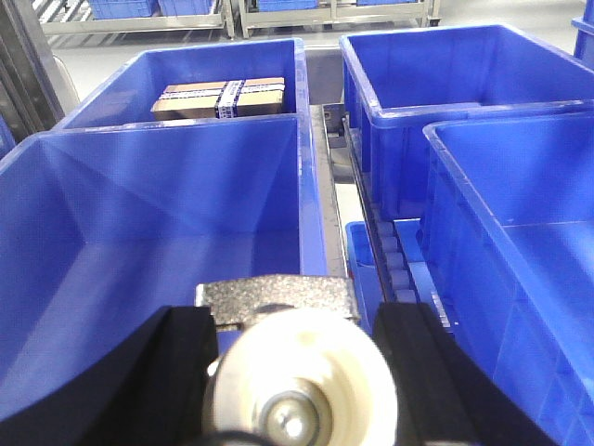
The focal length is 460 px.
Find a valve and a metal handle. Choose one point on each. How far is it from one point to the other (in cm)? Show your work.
Valve: pixel (302, 381), depth ≈ 9.4 cm
Metal handle: pixel (274, 297), depth ≈ 11.3 cm
Difference across the image ≈ 1.4 cm
Depth difference = 11.3 - 9.4 = 1.9 cm
Straight-line distance = √(difference across the image² + depth difference²) = √(1.4² + 1.9²) = 2.4 cm
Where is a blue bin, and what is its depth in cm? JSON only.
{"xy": [56, 186], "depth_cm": 58.4}
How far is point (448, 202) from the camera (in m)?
0.464
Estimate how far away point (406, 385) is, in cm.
8.4
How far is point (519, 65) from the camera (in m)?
0.848
